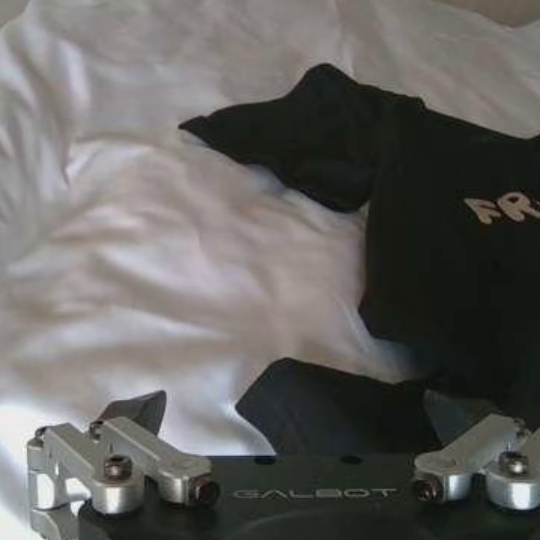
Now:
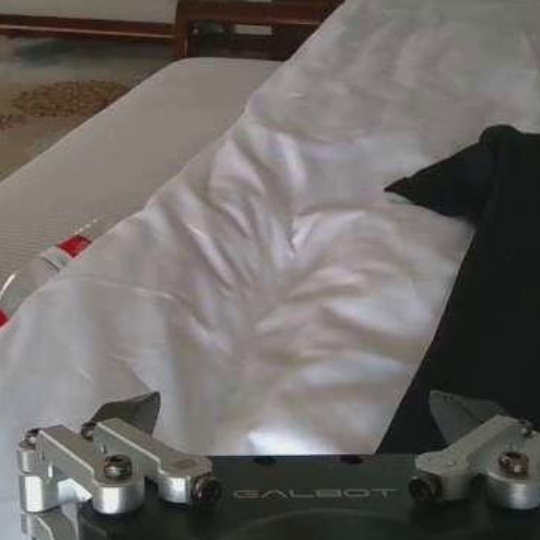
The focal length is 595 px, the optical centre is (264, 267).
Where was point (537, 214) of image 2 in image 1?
[329, 175]
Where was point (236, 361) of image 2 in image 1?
out of view
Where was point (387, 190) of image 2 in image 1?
[181, 127]
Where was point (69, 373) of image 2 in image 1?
out of view
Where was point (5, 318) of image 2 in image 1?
out of view
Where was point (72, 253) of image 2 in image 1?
out of view
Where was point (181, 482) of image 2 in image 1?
moved
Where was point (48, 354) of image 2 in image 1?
out of view
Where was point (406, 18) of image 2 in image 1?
out of view
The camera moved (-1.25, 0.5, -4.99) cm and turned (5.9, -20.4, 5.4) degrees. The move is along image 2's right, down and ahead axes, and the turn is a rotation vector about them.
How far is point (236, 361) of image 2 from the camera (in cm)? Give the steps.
In image 1: out of view, so can't triangulate
Depth by eye ~ 42.0 cm
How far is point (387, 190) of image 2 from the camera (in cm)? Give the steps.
In image 1: (181, 127)
Lens distortion: small
With the camera's turn undone = (181, 127) rotated by (-5.9, 20.4, -5.4) degrees = (385, 188)
Parallax in x = 385 - 387 = -2 px, too small to triangulate
Depth by eye ~ 57.9 cm
